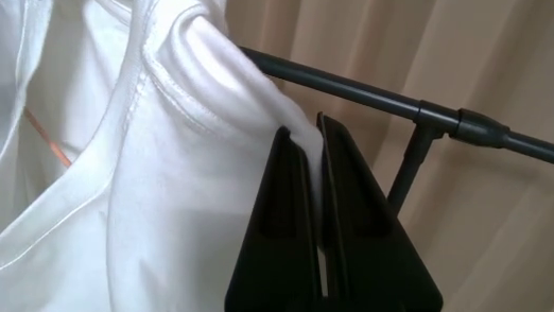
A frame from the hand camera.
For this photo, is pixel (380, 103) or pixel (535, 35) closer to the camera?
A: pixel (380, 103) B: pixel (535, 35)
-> A
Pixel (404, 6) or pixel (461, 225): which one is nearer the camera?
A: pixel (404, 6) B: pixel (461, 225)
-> A
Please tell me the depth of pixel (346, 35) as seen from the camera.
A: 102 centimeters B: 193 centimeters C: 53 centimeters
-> C
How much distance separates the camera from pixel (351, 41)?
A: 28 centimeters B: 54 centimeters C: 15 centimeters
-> B
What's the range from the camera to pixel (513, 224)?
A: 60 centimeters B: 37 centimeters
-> A
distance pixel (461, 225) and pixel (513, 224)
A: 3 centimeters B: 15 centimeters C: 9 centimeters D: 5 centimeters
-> C
